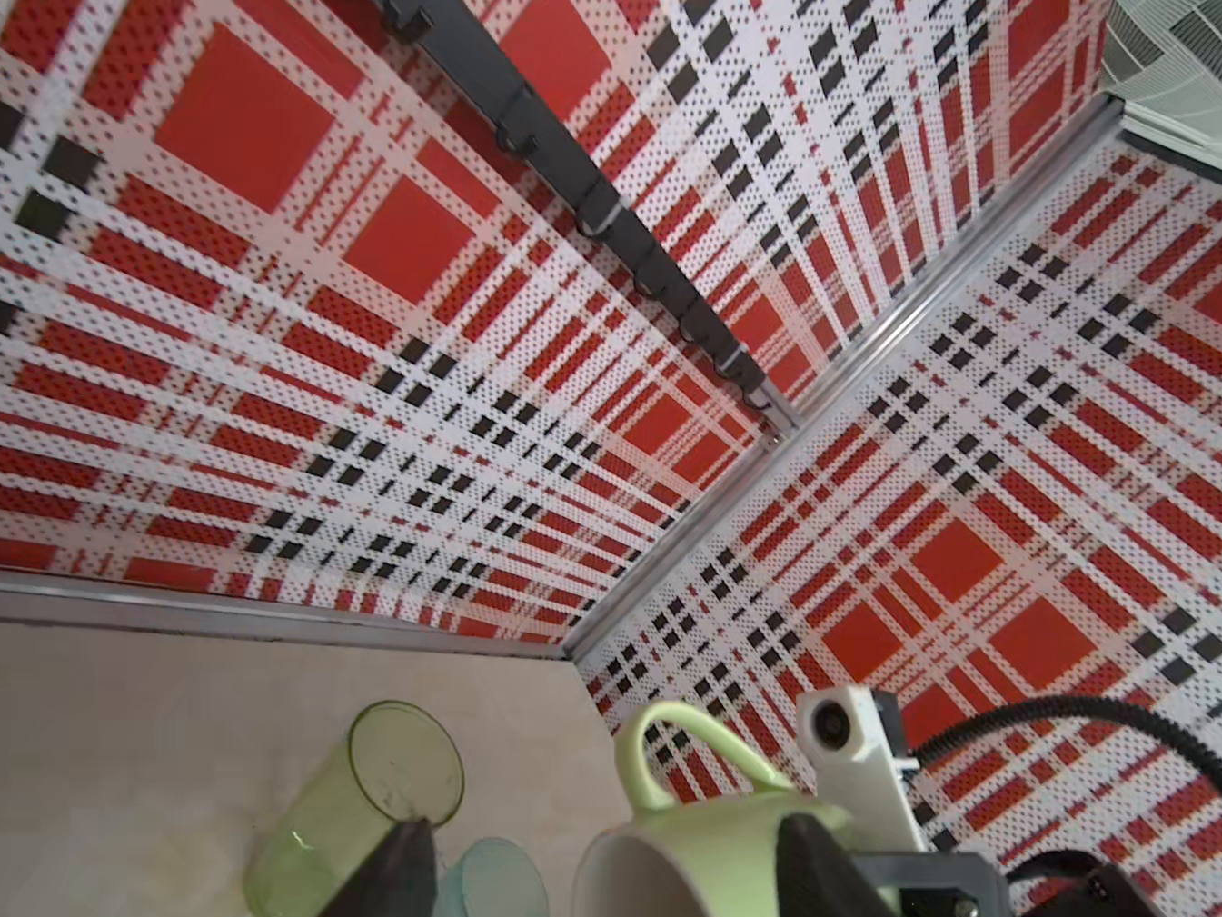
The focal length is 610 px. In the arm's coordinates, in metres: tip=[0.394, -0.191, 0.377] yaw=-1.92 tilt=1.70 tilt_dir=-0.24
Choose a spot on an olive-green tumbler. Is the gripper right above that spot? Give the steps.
Olive-green tumbler: pixel (342, 812)
Where the gripper would land: below the picture
Gap right in the picture ≈ 0.010 m
Gap up in the picture ≈ 0.211 m
Picture right, in the arm's axes = (cos(yaw), sin(yaw)) = (cos(-1.92), sin(-1.92)) = (-0.342, -0.940)
Picture up, in the arm's axes = (-sin(yaw), cos(yaw)) = (0.940, -0.342)
Move = gap right × picture right + gap up × picture up = 0.010 × (-0.342, -0.940) + 0.211 × (0.940, -0.342) = (0.195, -0.082) m
Goal = tip + move = (0.394, -0.191) + (0.195, -0.082) = (0.589, -0.273) m
Distance to move = √(0.195² + (-0.082)²) = 0.212 m
Lined up (within 0.02 m)? 0.212 ≥ 0.02, so no
